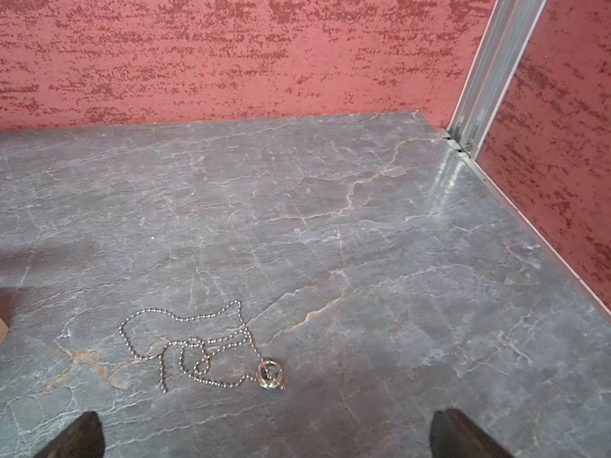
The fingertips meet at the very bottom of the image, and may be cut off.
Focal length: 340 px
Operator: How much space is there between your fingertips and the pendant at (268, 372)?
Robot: 11.5 centimetres
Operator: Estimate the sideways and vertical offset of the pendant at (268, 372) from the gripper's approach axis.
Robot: 0.1 centimetres left, then 7.3 centimetres down
